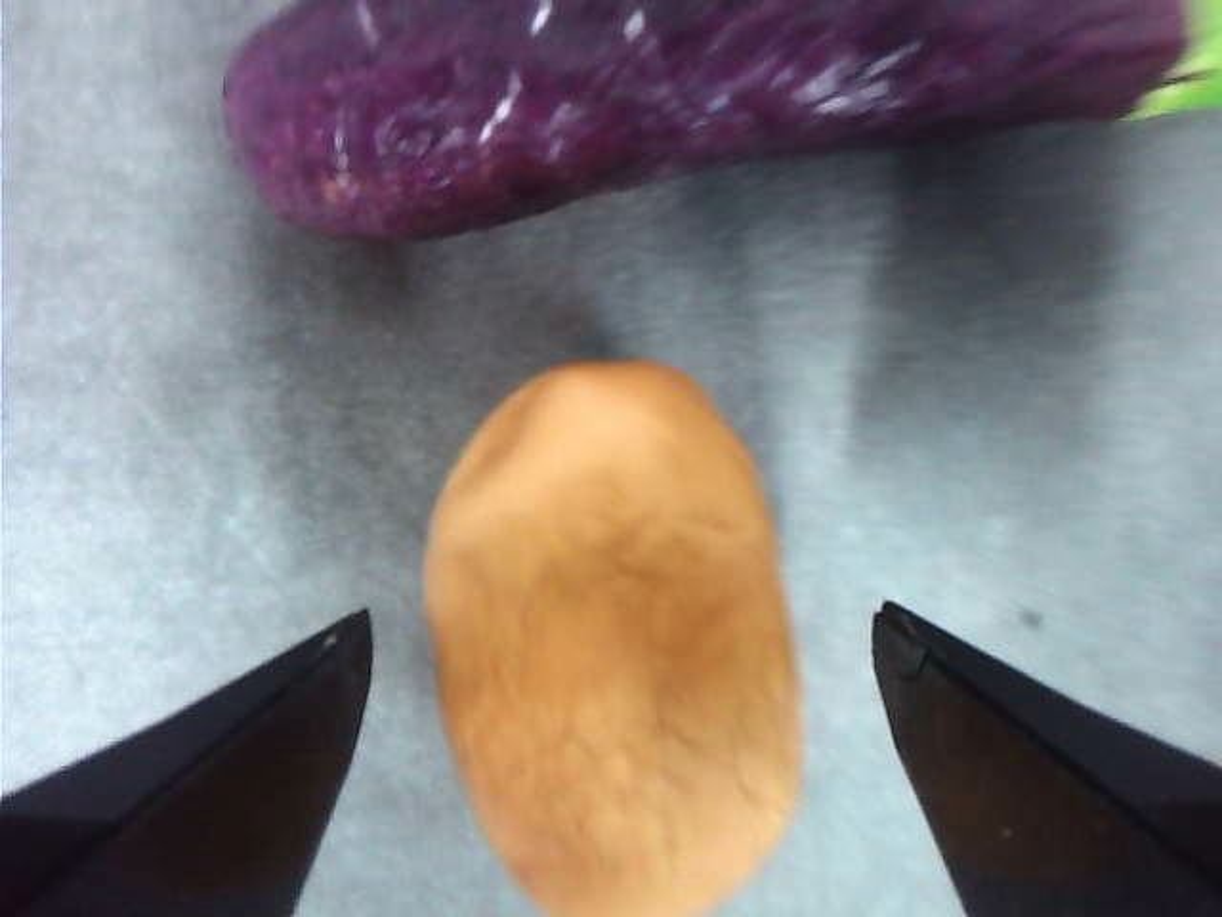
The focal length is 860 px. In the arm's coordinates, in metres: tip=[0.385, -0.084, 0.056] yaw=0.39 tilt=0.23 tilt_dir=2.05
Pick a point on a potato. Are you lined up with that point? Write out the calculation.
Potato: at (611, 640)
Going straight down, the gripper lands at: (624, 635)
Offset right in the image ≈ -0.002 m
Offset up in the image ≈ 0.004 m
Image right, in the arm's axes = (cos(yaw), sin(yaw)) = (cos(0.39), sin(0.39)) = (0.925, 0.380)
Image up, in the arm's axes = (-sin(yaw), cos(yaw)) = (-0.380, 0.925)
Move = offset right × image right + offset up × image up = -0.002 × (0.925, 0.380) + 0.004 × (-0.380, 0.925) = (-0.003, 0.003) m
Goal = tip + move = (0.385, -0.084) + (-0.003, 0.003) = (0.382, -0.081) m
Distance to move = √((-0.003)² + 0.003²) = 0.004 m
Lined up (within 0.02 m)? 0.004 < 0.02, so yes
